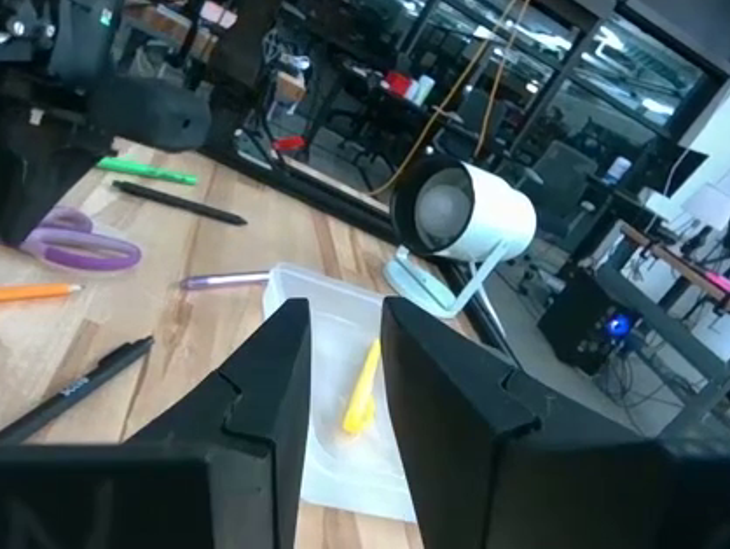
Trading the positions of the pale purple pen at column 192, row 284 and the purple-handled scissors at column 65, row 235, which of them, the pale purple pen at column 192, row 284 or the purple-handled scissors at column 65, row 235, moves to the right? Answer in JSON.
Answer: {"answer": "the purple-handled scissors"}
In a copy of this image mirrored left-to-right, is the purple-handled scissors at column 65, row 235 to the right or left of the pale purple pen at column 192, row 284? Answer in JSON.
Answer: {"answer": "right"}
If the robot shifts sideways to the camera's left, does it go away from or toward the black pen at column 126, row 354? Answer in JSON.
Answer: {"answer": "toward"}
